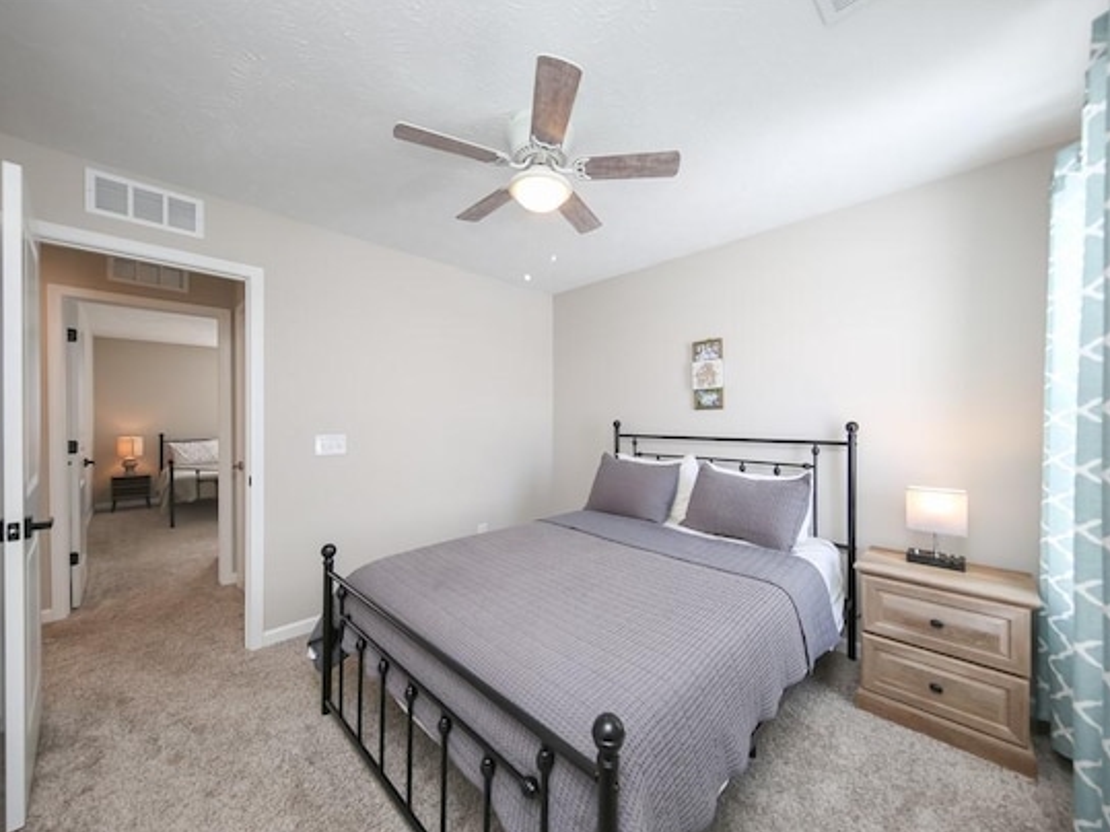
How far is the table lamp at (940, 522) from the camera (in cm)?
211.7
